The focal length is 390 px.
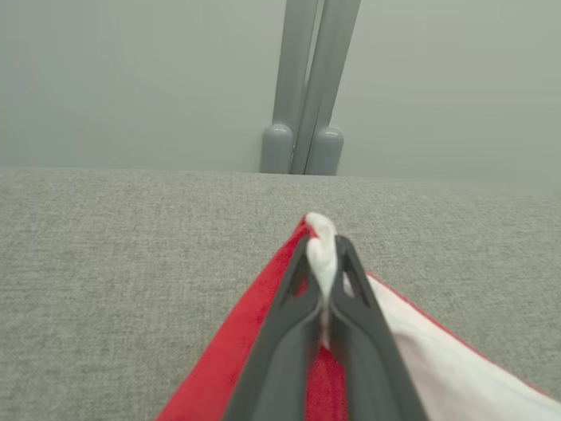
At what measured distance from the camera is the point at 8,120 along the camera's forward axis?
464 mm

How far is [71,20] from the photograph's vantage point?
398mm

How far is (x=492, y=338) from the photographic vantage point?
14.9 centimetres

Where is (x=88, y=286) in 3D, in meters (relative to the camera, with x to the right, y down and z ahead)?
(-0.069, 0.028, 0.145)

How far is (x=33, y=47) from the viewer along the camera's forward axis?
16.26 inches

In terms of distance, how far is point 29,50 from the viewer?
41.5 cm

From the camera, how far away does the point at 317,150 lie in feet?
1.718

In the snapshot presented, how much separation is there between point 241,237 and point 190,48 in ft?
1.047

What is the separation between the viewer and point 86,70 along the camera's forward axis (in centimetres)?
43.3

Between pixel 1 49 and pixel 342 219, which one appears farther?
pixel 1 49

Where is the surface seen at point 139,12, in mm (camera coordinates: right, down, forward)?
(-138, -196, 399)

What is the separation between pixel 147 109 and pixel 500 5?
41.7 cm

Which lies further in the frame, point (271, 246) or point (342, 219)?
point (342, 219)

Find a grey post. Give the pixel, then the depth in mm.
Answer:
(331,57), 444 mm

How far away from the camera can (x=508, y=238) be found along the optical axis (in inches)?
8.04

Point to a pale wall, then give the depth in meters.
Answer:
(1, 56), 0.416 meters

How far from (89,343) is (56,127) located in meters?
0.423

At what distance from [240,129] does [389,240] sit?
34.6 cm

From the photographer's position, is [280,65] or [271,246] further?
[280,65]
